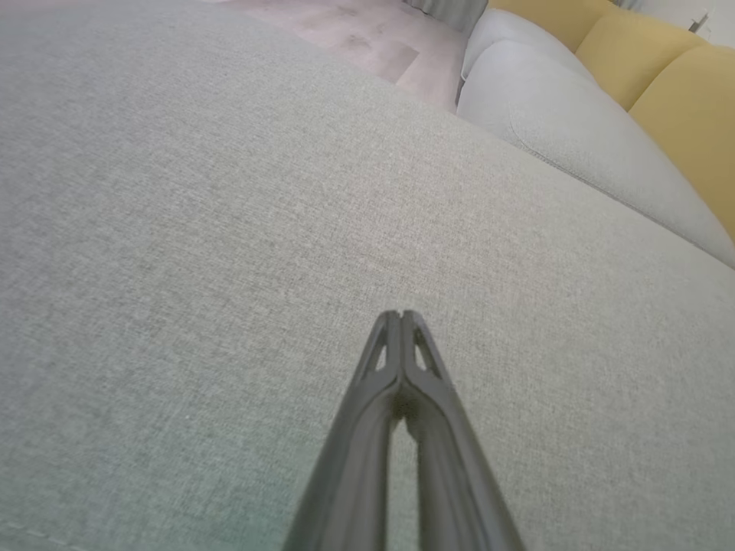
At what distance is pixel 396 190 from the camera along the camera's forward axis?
24.3cm

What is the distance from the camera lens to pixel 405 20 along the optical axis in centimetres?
261.7

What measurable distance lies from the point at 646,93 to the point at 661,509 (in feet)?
5.512

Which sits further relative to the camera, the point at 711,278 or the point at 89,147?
the point at 711,278

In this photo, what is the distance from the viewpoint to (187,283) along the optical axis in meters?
0.158

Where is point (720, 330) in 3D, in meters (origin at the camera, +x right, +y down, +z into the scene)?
(0.283, 0.044, 0.269)

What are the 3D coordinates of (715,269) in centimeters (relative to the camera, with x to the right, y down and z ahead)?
(38.4, -0.7, 37.4)

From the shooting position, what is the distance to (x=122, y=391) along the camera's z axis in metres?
0.130

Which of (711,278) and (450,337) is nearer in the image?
(450,337)

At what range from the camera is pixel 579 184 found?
394mm

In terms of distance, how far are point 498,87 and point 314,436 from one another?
935mm

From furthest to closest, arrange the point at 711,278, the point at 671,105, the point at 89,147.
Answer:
the point at 671,105, the point at 711,278, the point at 89,147

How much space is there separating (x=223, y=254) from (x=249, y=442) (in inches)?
3.21

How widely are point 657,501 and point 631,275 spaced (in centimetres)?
17.3

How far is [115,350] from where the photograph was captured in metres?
0.136

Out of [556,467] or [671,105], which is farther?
[671,105]

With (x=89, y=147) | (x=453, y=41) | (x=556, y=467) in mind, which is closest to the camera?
(x=556, y=467)

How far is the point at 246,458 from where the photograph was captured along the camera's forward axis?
12.9 centimetres

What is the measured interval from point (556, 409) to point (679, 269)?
25.9 cm

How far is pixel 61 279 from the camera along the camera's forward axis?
14.4 centimetres

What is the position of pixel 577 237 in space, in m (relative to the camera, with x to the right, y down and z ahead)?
(0.168, -0.031, 0.286)

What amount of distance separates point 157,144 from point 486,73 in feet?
3.628

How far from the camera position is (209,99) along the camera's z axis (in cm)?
24.5
